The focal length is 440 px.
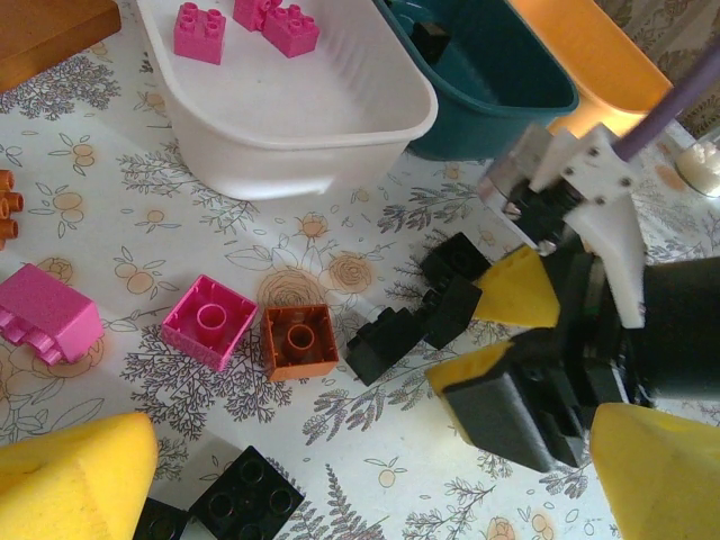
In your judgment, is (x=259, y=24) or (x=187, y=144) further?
(x=259, y=24)

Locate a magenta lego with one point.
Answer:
(210, 322)

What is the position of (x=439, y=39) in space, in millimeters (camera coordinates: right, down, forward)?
(68, -209, 394)

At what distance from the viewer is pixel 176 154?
268 millimetres

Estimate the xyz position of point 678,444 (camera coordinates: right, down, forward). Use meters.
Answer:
(0.051, 0.028, 0.071)

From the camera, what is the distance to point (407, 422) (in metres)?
0.231

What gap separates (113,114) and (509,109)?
0.843 ft

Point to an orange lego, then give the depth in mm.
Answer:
[300,341], 219 mm

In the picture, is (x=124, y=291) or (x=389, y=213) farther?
(x=389, y=213)

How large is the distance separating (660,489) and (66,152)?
0.294 metres

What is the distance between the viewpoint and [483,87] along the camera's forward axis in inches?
16.93

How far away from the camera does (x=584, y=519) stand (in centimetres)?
23.6

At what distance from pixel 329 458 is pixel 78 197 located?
188 millimetres

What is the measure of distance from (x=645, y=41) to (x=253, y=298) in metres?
0.708

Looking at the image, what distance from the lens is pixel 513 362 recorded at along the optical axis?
0.555ft

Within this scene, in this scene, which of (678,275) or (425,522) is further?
(425,522)

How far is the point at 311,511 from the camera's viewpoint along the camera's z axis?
0.636ft

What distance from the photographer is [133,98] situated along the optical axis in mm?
279

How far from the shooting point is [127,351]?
201 mm
